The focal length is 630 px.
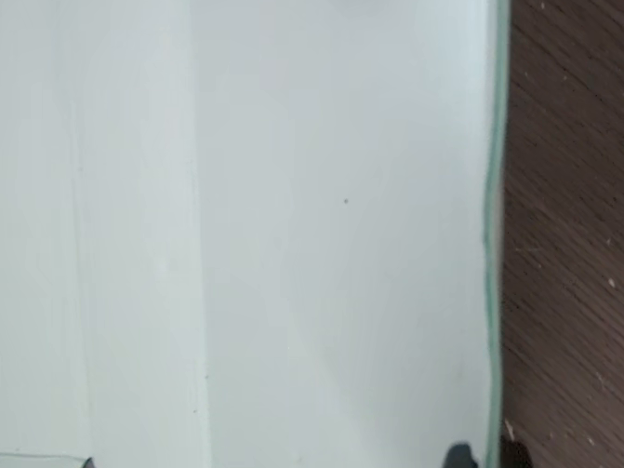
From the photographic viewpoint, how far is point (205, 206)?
0.187 meters

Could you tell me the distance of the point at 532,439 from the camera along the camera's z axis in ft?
0.595

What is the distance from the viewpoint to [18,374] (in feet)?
0.709

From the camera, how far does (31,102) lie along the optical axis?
201mm

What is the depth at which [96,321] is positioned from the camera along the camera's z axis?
205mm

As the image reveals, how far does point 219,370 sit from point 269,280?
3.5 cm

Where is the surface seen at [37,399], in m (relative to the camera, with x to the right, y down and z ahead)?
(-0.071, 0.040, 0.216)

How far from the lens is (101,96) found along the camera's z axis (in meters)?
0.194

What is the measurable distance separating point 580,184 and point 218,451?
0.121 metres

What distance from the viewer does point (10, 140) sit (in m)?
0.204

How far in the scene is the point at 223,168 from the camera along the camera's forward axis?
0.588ft

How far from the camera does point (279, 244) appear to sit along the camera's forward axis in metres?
0.165

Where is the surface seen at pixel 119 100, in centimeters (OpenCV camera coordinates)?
(-5.0, -3.6, 19.3)

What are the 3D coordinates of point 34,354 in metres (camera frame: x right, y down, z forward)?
(-0.072, 0.028, 0.213)
